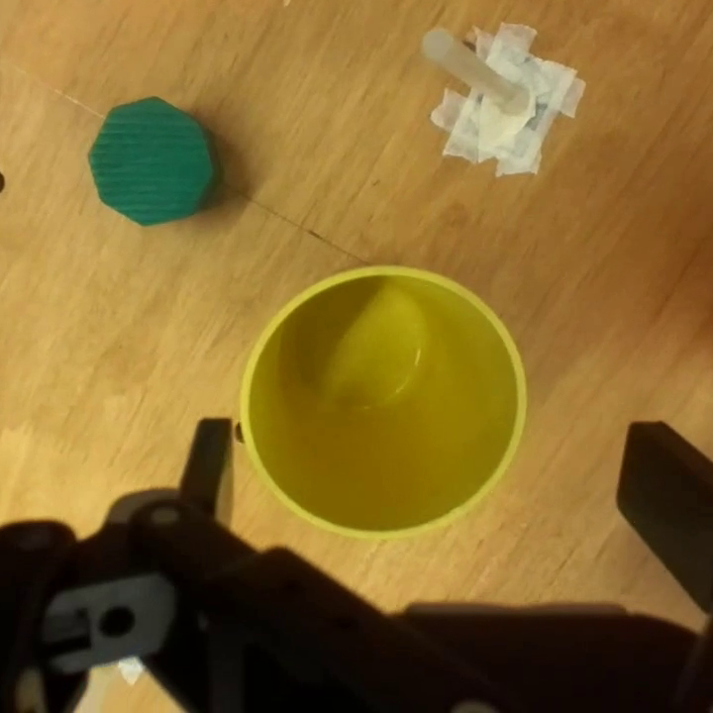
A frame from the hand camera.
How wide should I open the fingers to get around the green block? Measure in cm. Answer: about 3.8 centimeters
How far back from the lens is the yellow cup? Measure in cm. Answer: about 28.1 centimeters
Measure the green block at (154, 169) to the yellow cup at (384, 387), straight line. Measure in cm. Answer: about 11.8 centimeters
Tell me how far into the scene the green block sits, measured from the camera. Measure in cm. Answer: about 22.6 centimeters
